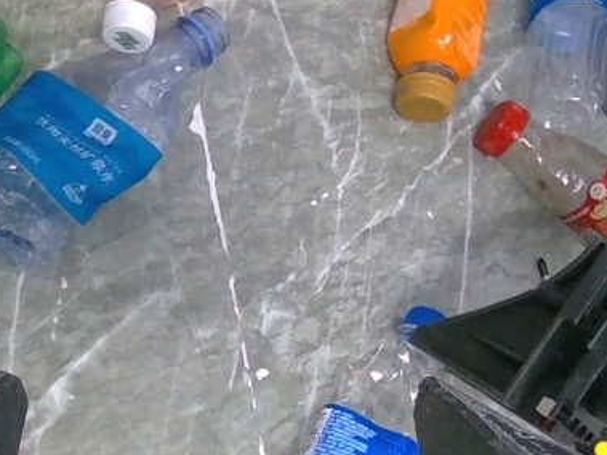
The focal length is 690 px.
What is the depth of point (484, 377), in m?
0.38
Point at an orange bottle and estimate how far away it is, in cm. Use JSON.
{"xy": [438, 23], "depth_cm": 46.9}
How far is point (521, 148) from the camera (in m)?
0.50
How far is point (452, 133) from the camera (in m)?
0.52
